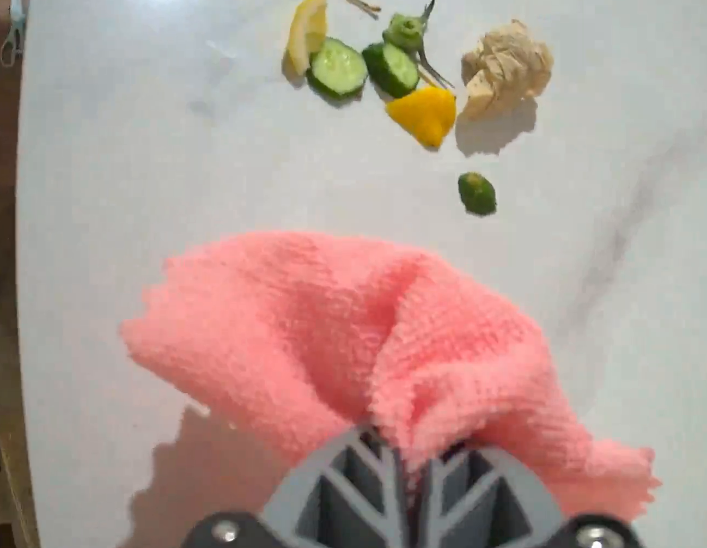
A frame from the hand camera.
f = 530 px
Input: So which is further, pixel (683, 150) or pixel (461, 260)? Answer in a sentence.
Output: For pixel (683, 150) versus pixel (461, 260), the deeper object is pixel (683, 150).
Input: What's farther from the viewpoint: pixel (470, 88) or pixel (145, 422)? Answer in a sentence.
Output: Checking pixel (470, 88) against pixel (145, 422), the farther from the camera turns out to be pixel (470, 88).
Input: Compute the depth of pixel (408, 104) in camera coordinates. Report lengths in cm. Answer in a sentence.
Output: Pixel (408, 104) is at a depth of 23.8 centimeters.
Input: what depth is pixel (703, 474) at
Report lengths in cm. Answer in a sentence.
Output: Relative to the camera, pixel (703, 474) sits at a depth of 26.8 centimeters.
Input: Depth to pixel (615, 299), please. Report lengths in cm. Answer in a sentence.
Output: Pixel (615, 299) has a depth from the camera of 27.5 centimeters.
